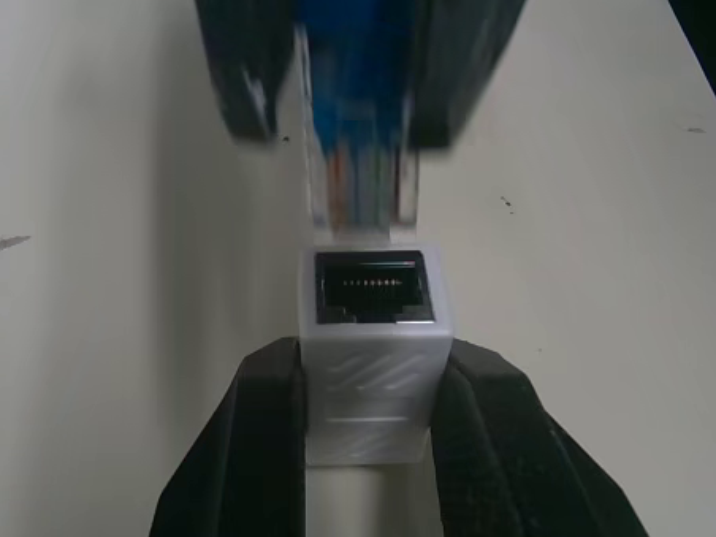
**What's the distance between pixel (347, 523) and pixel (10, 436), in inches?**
2.3 inches.

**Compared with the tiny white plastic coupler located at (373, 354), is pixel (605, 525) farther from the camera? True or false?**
False.

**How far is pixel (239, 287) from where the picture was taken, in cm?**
11.9 centimetres.

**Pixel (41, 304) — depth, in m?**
0.112 metres.

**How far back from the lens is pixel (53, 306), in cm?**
11.2 centimetres.

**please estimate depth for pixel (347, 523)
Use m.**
0.095 metres.

